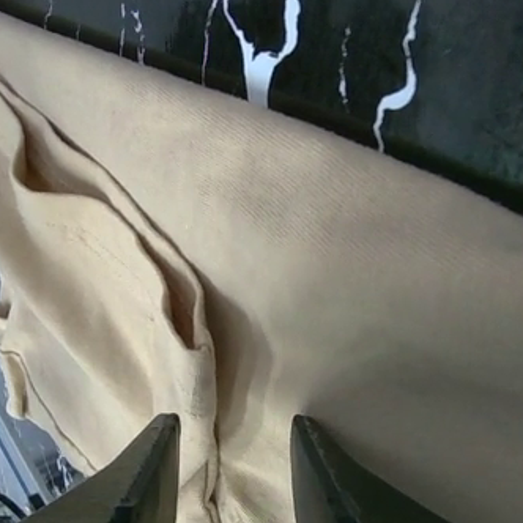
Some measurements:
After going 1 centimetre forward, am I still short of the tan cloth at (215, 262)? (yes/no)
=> Yes
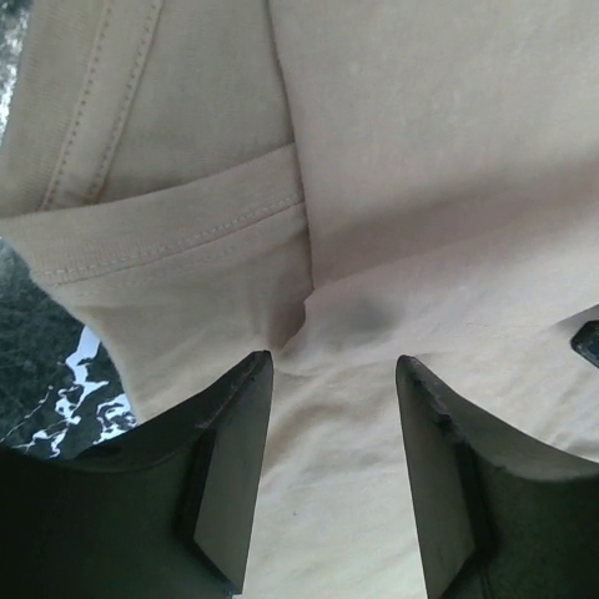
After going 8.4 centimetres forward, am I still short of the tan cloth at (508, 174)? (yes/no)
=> No
